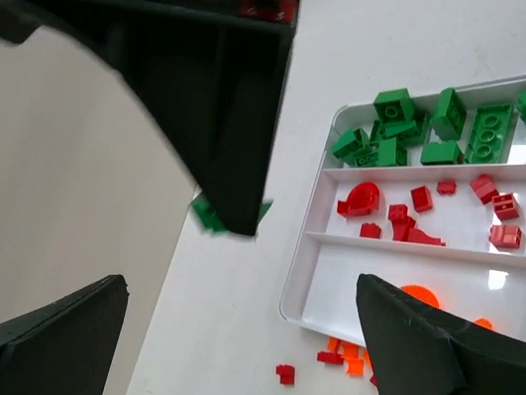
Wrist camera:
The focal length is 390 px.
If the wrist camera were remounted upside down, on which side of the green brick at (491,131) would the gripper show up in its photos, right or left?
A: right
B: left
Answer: A
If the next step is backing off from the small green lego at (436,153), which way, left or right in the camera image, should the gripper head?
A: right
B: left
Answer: B
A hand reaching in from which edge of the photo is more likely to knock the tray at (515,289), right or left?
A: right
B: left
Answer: A
